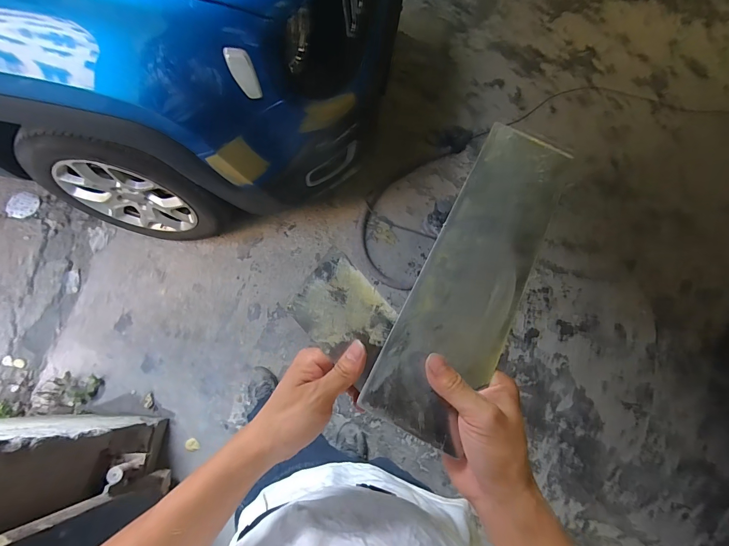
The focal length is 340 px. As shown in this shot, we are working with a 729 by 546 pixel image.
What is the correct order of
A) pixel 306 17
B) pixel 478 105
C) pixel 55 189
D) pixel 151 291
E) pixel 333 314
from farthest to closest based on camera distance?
1. pixel 478 105
2. pixel 151 291
3. pixel 55 189
4. pixel 306 17
5. pixel 333 314

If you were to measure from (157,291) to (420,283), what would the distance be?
1.505 m

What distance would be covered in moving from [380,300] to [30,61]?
5.872 ft

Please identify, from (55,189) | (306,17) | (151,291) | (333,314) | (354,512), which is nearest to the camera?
(333,314)

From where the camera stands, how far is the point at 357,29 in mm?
1066

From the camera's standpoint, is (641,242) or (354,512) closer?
(354,512)

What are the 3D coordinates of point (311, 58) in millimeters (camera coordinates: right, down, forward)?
(-155, -631, 1012)

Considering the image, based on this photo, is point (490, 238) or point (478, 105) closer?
point (490, 238)

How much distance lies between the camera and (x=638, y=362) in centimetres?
146.0

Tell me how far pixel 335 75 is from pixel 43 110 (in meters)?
0.846

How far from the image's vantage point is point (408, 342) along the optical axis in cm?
31.2

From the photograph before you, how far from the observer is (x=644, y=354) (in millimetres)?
1473

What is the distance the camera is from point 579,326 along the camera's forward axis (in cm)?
150.5

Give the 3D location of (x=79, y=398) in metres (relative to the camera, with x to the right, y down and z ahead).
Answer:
(-1.088, 0.481, 1.313)

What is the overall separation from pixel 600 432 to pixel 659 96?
1.931 meters

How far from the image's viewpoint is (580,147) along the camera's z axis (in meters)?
1.885

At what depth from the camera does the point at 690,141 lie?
1.927 m

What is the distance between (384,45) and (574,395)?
154.8cm

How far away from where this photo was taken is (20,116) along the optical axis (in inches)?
40.79

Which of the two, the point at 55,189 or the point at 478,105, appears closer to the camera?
the point at 55,189

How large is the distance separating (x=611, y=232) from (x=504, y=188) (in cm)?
160.2

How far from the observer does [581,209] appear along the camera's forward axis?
65.53 inches

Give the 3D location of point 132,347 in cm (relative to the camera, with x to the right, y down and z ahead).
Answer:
(-94.5, 30.3, 140.3)
